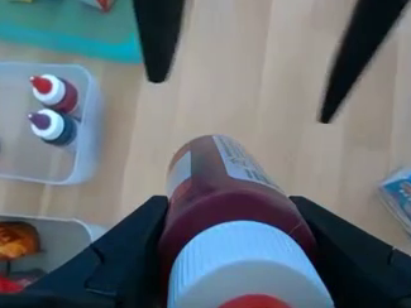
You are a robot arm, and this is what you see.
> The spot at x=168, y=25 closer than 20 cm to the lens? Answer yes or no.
Yes
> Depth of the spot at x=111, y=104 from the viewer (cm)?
The camera is 48.3 cm from the spot at x=111, y=104.
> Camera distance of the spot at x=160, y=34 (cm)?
Depth: 12.5 cm.
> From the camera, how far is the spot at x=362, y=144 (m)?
0.439 m, roughly.
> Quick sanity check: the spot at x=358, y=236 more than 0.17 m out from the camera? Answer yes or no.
No
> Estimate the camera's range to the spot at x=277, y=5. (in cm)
47.7 cm from the camera.
